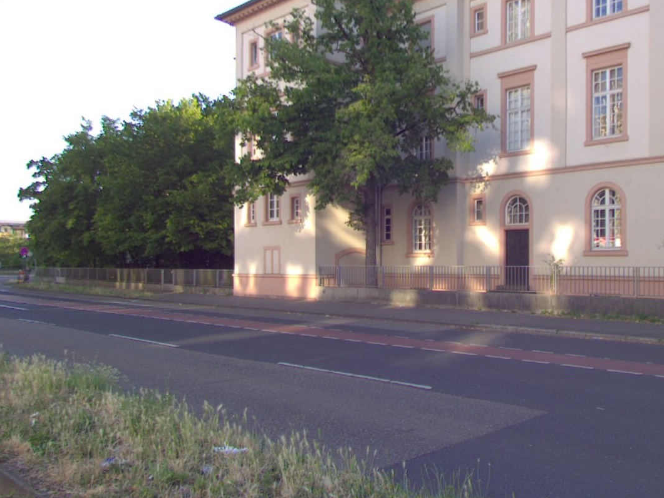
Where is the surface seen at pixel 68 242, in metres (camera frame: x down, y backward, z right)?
(-0.38, -42.81, -17.07)

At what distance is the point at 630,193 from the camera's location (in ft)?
65.0

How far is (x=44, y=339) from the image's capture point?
13.4 meters

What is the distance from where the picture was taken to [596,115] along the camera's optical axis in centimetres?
2145

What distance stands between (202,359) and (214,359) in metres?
0.18

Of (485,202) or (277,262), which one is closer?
(485,202)

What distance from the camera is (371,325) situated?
17334mm

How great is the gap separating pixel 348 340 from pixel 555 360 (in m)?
4.56

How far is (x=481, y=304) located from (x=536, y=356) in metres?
8.81

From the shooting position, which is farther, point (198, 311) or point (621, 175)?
point (198, 311)

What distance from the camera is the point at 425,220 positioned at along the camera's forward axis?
1033 inches

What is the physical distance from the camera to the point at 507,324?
16025mm

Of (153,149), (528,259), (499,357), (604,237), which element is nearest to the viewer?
(499,357)

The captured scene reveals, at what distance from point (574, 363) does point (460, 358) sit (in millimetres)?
1802

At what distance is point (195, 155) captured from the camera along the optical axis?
37319 millimetres

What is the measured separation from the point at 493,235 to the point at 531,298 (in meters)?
6.23

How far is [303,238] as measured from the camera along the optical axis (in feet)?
84.9

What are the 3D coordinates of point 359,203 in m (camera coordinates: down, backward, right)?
(-1.72, -24.14, 1.07)

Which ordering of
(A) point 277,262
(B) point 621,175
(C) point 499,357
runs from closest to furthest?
(C) point 499,357
(B) point 621,175
(A) point 277,262

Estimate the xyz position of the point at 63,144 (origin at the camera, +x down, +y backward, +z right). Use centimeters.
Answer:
(-621, -4006, -1624)

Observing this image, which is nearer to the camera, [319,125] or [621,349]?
[621,349]

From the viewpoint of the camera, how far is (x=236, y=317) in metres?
20.5

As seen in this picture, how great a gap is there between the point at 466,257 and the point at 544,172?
182 inches
